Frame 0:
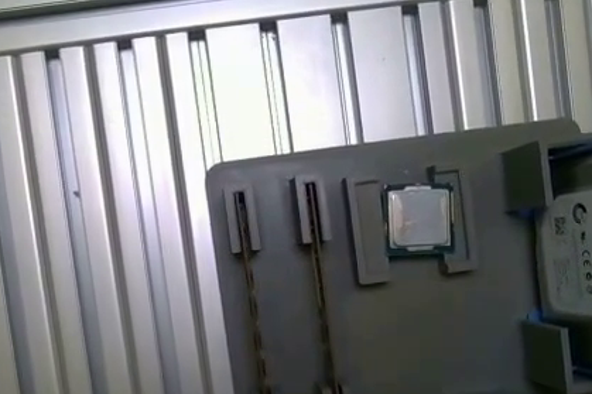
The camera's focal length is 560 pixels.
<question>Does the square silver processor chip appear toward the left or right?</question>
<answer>Right.</answer>
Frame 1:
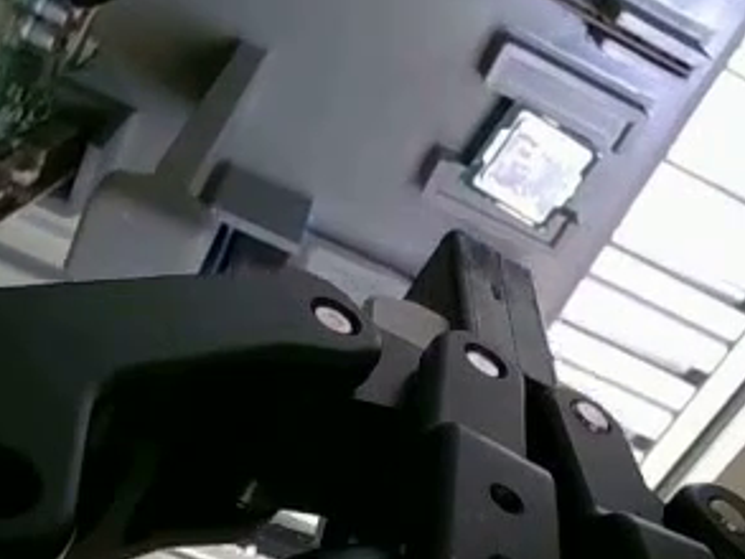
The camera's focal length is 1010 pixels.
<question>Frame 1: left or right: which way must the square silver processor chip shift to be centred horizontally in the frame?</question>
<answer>Left.</answer>
